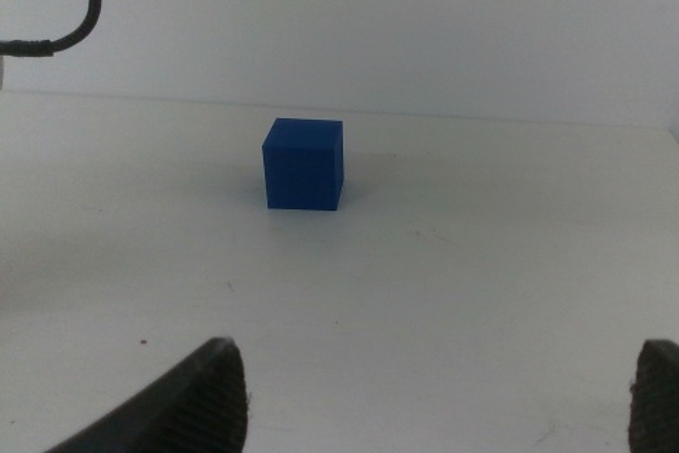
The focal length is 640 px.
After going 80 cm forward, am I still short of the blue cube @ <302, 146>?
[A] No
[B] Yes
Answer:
[A]
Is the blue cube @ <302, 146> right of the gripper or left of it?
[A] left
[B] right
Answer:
[A]
